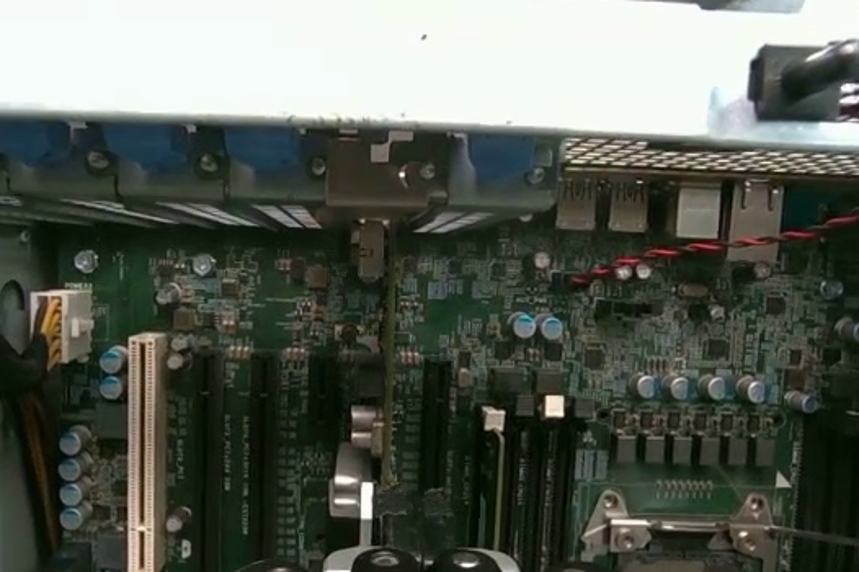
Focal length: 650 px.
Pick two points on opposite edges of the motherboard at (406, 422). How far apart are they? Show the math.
Actual size ≈ 28.6 cm
Edge pixels: (62, 414), (834, 432)
Size in pixels = √((834 - 62)² + (432 - 414)²) = 772 px
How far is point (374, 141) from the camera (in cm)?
11.8
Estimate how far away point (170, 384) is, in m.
0.230
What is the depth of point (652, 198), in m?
0.219
